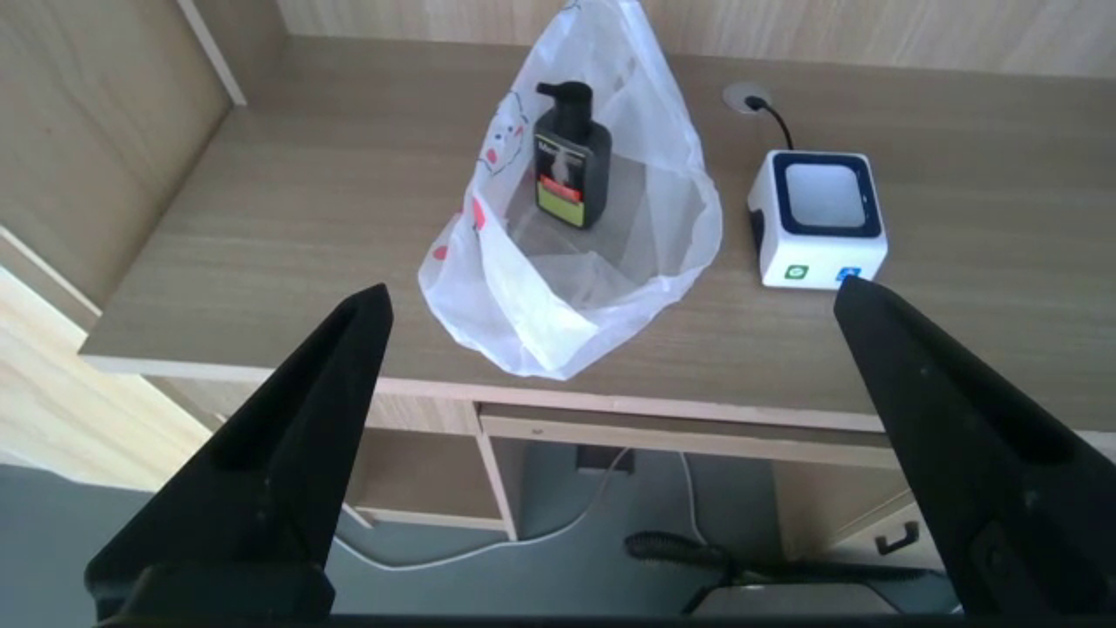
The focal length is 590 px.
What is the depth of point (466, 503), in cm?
99.4
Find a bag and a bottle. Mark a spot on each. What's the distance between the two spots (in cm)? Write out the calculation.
Bag: pixel (544, 290), depth ~ 39.5 cm
Bottle: pixel (571, 138), depth ~ 46.9 cm
Difference in the image plane ~ 12.8 cm
Depth difference = 46.9 - 39.5 = 7.4 cm
Straight-line distance = sqrt(difference in the image plane**2 + depth difference**2) = sqrt(12.8**2 + 7.4**2) = 14.8 cm
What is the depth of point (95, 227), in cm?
50.9
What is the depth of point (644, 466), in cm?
113.9
